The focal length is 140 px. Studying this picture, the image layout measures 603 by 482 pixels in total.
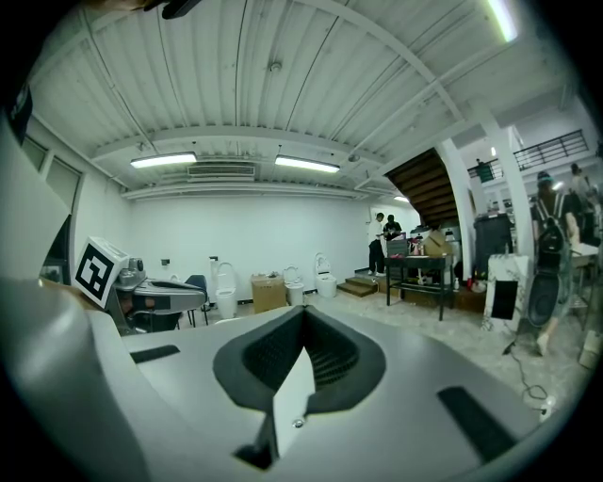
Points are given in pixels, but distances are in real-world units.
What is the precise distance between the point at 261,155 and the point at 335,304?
306.6 cm

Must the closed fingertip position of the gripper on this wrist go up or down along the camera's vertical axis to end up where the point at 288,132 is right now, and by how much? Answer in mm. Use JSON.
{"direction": "up", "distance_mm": 1595}

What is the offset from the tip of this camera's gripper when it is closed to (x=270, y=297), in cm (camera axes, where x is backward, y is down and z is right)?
(-212.4, 91.7, -53.7)

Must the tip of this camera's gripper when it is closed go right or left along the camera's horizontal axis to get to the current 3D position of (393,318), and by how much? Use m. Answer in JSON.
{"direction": "right", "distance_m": 1.268}

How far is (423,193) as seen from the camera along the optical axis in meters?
2.702

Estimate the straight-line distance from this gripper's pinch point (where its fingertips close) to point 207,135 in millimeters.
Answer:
2255

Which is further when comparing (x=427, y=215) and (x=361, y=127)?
(x=427, y=215)

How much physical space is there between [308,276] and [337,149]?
2.708m

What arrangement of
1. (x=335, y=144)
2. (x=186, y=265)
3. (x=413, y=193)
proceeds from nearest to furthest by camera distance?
1. (x=335, y=144)
2. (x=186, y=265)
3. (x=413, y=193)

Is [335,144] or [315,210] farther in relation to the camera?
[315,210]

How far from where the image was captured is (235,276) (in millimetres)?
2804

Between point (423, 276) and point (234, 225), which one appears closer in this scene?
point (423, 276)

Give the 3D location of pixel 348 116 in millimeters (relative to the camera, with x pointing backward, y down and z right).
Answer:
(-1521, -1662, 602)

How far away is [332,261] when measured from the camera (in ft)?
11.750

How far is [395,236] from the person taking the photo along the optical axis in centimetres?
307.2

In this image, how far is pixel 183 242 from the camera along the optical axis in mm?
2528

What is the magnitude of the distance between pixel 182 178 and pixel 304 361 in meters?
3.432

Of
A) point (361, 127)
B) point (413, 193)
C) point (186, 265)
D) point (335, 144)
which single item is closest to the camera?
point (361, 127)

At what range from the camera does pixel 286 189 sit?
2.953m

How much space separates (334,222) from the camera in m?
3.726

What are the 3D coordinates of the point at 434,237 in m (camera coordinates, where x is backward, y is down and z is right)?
(-1.732, -0.016, 2.027)

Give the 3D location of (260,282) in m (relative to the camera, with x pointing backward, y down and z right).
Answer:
(-2.245, 0.734, -0.715)

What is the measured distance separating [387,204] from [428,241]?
10.380 ft

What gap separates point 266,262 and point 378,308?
2375 mm

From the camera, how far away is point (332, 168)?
227.5 centimetres

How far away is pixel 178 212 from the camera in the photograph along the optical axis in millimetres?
2525

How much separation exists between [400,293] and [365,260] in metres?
1.794
